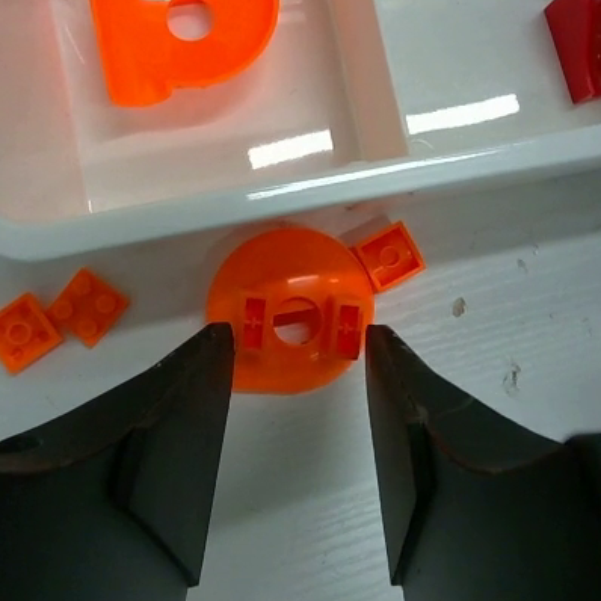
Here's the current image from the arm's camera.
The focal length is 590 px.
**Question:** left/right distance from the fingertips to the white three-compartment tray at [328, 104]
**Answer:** Right 0.006 meters.

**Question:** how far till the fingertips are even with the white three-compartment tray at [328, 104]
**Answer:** 0.065 meters.

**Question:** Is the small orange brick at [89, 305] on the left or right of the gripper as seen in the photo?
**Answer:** Left.

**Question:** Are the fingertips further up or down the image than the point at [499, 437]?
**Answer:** Up.

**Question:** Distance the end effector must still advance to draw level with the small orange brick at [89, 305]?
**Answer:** 0.013 meters.

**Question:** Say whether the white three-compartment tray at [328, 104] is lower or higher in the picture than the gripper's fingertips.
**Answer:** Higher.

